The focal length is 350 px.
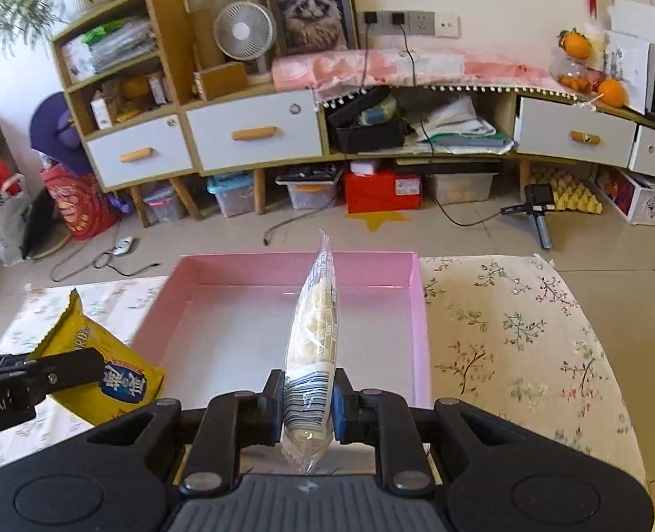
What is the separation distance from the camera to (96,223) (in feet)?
3.88

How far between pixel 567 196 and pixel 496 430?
126.8 centimetres

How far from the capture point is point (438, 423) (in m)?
0.08

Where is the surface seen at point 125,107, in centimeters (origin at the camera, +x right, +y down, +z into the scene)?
(-64.8, -53.9, 94.2)

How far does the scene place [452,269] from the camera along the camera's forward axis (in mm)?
375

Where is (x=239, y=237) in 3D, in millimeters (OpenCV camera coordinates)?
(-266, -88, 1049)

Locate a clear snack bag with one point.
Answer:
(314, 334)

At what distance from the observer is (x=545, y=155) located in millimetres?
859

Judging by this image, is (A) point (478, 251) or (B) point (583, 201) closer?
(A) point (478, 251)

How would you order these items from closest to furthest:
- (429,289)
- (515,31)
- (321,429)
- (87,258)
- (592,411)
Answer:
(321,429) → (592,411) → (429,289) → (515,31) → (87,258)

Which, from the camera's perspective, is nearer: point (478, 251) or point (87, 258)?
point (478, 251)

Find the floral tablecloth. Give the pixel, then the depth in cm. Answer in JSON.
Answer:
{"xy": [513, 334], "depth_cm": 29.8}

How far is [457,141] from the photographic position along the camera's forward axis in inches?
34.82

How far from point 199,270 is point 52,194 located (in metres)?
1.20

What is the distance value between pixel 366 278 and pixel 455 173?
0.77 meters

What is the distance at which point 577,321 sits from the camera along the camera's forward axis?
0.30m

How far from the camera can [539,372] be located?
10.27 inches

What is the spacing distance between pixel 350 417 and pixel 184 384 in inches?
9.85

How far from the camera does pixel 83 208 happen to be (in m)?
1.13
